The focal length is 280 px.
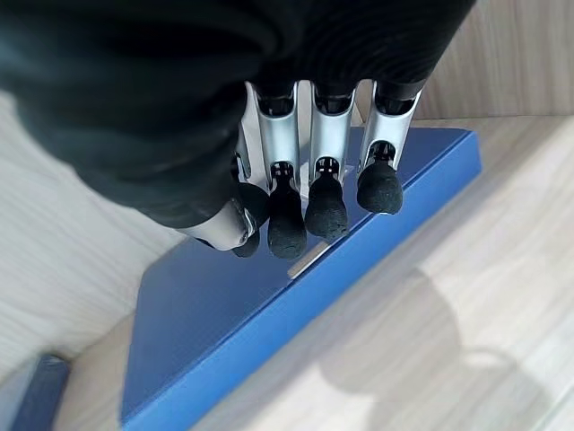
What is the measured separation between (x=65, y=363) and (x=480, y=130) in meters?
0.53

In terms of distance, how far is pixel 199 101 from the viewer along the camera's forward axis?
44 millimetres

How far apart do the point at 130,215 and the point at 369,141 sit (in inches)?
11.77

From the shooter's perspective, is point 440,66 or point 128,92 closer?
point 128,92

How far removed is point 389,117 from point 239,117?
2.98 inches

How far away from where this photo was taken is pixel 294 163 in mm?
120

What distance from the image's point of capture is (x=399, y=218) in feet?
0.67

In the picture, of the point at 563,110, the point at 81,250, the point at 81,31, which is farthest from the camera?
the point at 81,250

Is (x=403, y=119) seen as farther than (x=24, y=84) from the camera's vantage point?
Yes

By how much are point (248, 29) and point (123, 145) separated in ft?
0.08

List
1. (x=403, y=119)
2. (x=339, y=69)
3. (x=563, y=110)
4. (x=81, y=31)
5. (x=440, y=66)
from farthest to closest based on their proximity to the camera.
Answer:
(x=440, y=66), (x=563, y=110), (x=403, y=119), (x=339, y=69), (x=81, y=31)

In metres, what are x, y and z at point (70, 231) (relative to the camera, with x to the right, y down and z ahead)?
(-0.225, 0.002, 0.317)

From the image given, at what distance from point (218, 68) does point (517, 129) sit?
30.3 centimetres

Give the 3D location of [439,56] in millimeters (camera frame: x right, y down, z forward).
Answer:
(41, -42, 69)

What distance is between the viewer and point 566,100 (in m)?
0.22

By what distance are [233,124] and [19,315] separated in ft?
1.34

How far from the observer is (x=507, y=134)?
0.804 ft

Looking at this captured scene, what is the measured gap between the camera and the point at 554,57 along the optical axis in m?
0.20

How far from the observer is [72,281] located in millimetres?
335

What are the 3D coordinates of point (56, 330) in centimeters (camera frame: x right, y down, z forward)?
(-26.1, 12.3, 34.4)

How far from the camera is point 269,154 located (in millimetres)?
118

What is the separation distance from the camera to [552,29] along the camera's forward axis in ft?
0.64

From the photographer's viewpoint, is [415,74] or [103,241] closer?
[415,74]
